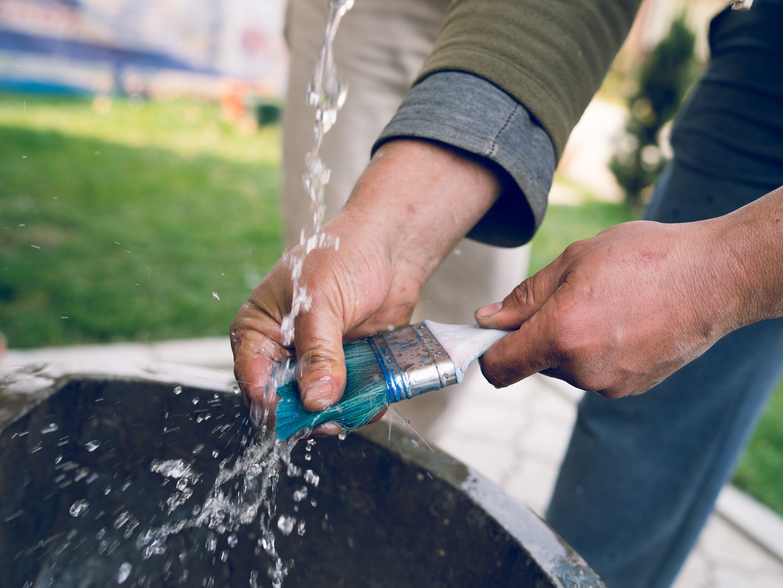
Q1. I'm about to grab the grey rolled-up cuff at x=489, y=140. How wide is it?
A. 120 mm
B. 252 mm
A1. A. 120 mm

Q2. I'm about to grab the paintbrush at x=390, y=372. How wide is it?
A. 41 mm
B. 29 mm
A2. A. 41 mm

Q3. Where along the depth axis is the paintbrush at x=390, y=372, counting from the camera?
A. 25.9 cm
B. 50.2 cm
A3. B. 50.2 cm

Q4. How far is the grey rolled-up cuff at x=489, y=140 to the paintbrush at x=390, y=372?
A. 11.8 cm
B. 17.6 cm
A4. B. 17.6 cm

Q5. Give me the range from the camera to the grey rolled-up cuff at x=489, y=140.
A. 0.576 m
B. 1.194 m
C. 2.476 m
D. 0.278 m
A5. A. 0.576 m

